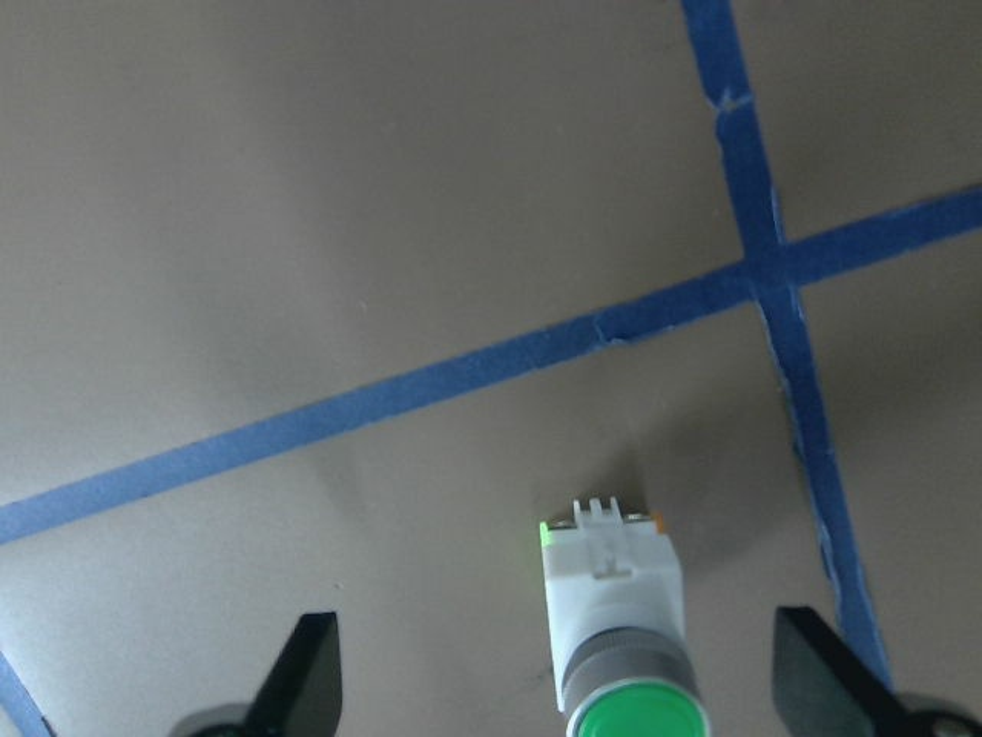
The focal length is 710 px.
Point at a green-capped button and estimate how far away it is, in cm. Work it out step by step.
Position in the image: (642, 710)
Edges: (588, 710), (700, 710)
Span in pixels = 700 - 588 = 112 px
Physical span ~ 2.1 cm
Distance = focal length * physical span / span in pixels = 710 * 2.1 / 112 = 13.3 cm
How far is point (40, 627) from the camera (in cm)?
20.0
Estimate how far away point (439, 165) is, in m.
0.163
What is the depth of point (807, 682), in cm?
12.9
